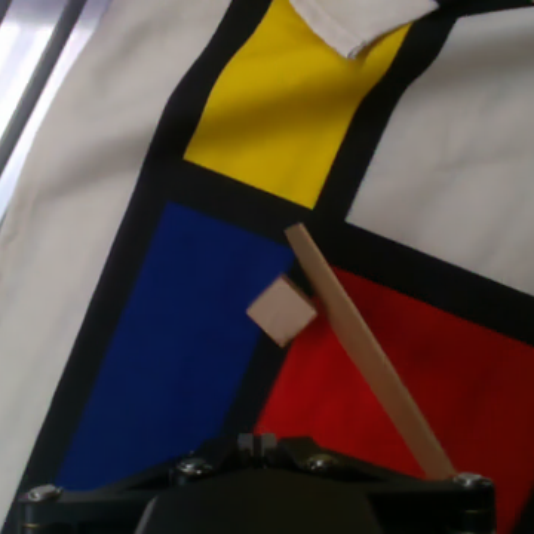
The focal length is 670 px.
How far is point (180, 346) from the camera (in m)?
0.406
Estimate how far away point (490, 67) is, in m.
0.374
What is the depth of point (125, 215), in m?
0.398
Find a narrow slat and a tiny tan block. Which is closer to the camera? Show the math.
Narrow slat: pixel (367, 349), depth ≈ 33.5 cm
Tiny tan block: pixel (284, 310), depth ≈ 37.2 cm
Depths: 33.5 < 37.2
Answer: narrow slat
